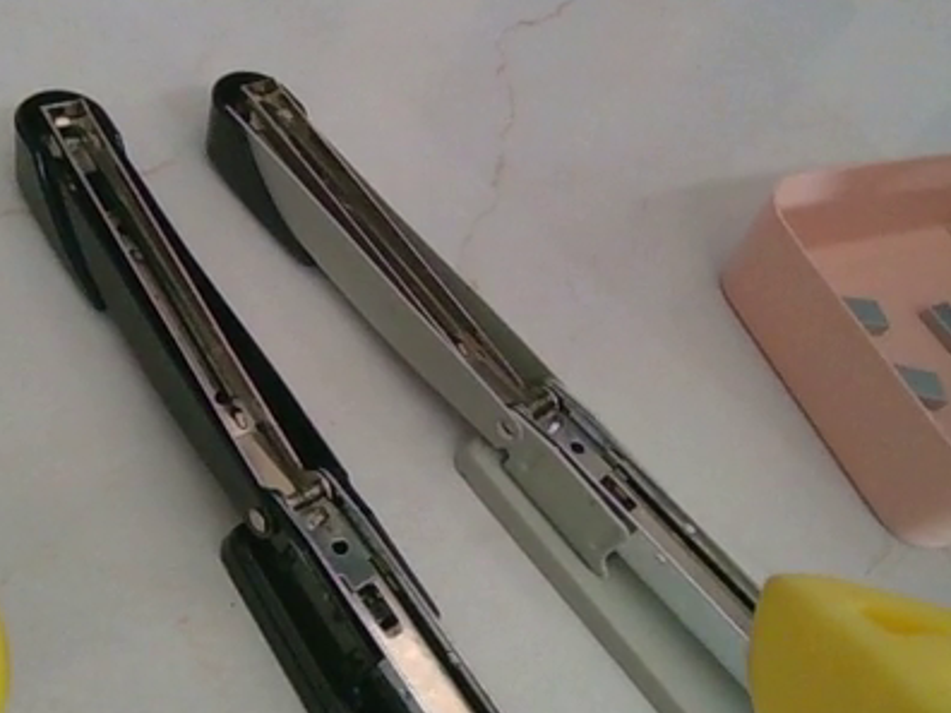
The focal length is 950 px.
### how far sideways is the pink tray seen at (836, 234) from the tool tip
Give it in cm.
18.9 cm to the right or so.

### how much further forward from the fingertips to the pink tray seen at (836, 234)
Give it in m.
0.282 m or so.

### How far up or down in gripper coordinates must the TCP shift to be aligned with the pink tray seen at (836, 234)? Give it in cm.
Go 7.8 cm down.

